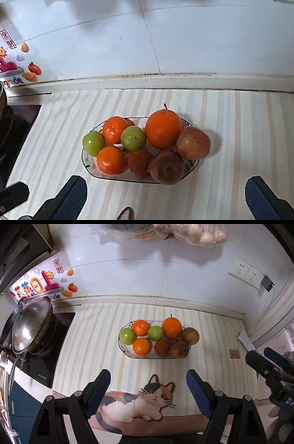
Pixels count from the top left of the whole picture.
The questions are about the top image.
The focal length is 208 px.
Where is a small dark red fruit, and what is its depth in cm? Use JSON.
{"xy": [139, 162], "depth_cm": 39.4}
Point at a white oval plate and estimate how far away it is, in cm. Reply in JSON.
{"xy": [89, 164], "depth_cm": 45.2}
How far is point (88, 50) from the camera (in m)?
0.511
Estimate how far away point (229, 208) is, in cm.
36.1
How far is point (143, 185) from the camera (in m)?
0.424
